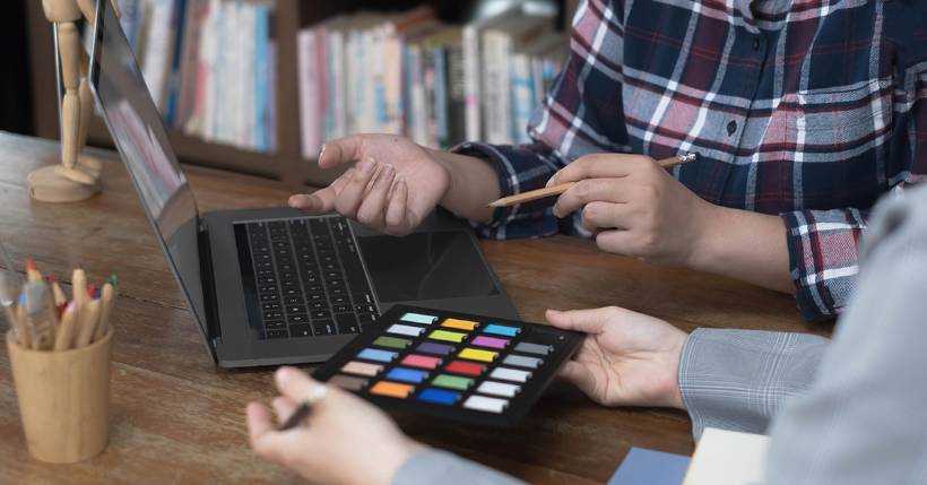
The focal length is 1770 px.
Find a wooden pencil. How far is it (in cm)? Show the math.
Location: (569, 184)
Edges: (490, 205), (695, 155)
Size in pixels = √((695 − 490)² + (205 − 155)²) = 211 px
Real size ≈ 17.6 cm
Depth = focal length × real size ÷ size in pixels = 1770 × 17.6 ÷ 211 = 147.6 cm
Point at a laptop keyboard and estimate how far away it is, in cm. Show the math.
Location: (304, 278)
Edges: (235, 224), (366, 323)
Size in pixels = √((366 − 235)² + (323 − 224)²) = 164 px
Real size ≈ 14.1 cm
Depth = focal length × real size ÷ size in pixels = 1770 × 14.1 ÷ 164 = 152.2 cm
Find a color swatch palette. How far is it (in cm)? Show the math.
Location: (452, 364)
Edges: (321, 366), (561, 364)
Size in pixels = √((561 − 321)² + (366 − 364)²) = 240 px
Real size ≈ 17.3 cm
Depth = focal length × real size ÷ size in pixels = 1770 × 17.3 ÷ 240 = 127.6 cm
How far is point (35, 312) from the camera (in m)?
1.19
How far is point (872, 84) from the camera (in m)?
1.59
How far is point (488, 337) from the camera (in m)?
1.32
